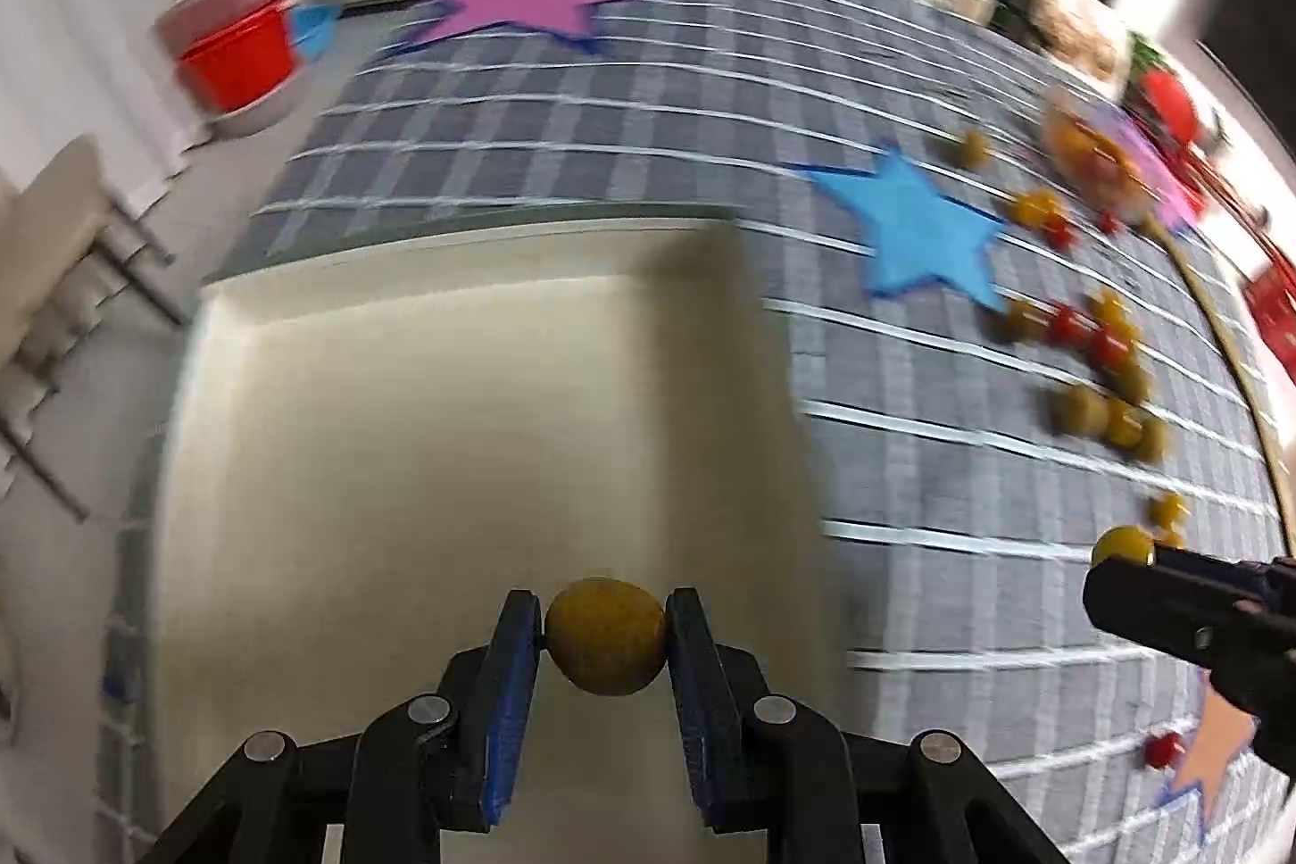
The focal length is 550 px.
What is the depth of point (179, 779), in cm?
12.4
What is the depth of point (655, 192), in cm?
22.4
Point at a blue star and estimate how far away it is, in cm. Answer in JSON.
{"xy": [921, 234], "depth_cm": 22.0}
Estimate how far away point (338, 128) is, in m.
0.250
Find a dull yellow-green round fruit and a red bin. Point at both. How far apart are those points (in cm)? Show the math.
Dull yellow-green round fruit: at (604, 641), depth ~ 10.7 cm
Red bin: at (242, 61), depth ~ 88.7 cm
Difference in the image plane ~ 140.0 cm
Depth difference = 88.7 - 10.7 = 78.0 cm
Straight-line distance = sqrt(difference in the image plane**2 + depth difference**2) = sqrt(140.0**2 + 78.0**2) = 160.3 cm
